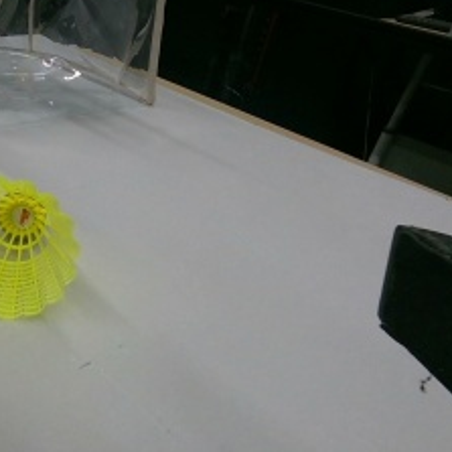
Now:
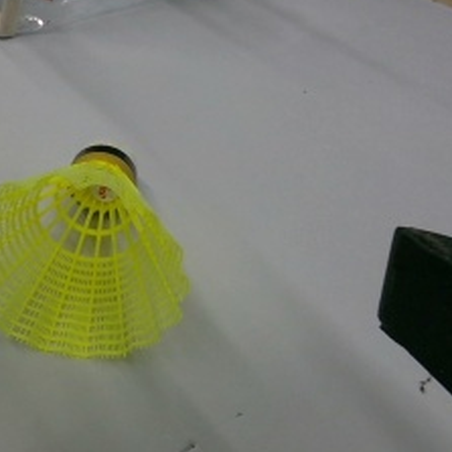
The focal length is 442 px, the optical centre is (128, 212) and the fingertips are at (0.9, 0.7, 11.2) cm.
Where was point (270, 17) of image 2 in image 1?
[142, 130]
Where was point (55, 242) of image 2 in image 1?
out of view
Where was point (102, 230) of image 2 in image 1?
[22, 245]
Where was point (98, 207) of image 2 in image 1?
[18, 233]
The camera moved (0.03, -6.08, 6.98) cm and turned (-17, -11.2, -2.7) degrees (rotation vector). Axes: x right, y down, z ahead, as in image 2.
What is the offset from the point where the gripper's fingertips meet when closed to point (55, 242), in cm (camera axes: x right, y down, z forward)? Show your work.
Match in image 1: out of view, so can't triangulate
Estimated depth ≈ 16.0 cm
Right of the camera = (x - centre x) × depth / focal length = (55 - 128) × 16.0 / 442 = -2.6 cm
Down from the camera = (y - centre y) × depth / focal length = (242 - 212) × 16.0 / 442 = 1.1 cm
Offset = (right, down, depth) - fingertips = (-2.6, 1.1, 16.0) - (0.9, 0.7, 11.2) = (-3.5, 0.4, 4.8) cm
Is that point where the fingertips would close? no
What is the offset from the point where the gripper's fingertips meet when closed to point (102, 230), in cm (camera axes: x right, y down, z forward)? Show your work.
Match in image 1: (22, 245)
Lens distortion: small
Without the rotation = (22, 245) rotated by (17, 11.2, 2.7) degrees = (111, 110)
Parallax in y = 110 - 230 = -120 px
Pixels from centre = 110 - 212 = -102 px
Depth = (focal length × move down - pixels from centre × move ahead) / parallax = (442 × (-6.08) - (-102) × 6.98) / (-120) = (-2687.36 - (-711.96)) / (-120) = -1975.4 / (-120) = 16.5 cm
Right of the camera = (x - centre x) × depth / focal length = (102 - 128) × 16.5 / 442 = -1.0 cm
Down from the camera = (y - centre y) × depth / focal length = (230 - 212) × 16.5 / 442 = 0.7 cm
Offset = (right, down, depth) - fingertips = (-1.0, 0.7, 16.5) - (0.9, 0.7, 11.2) = (-1.9, 0.0, 5.3) cm
Is that point where the fingertips would close? no
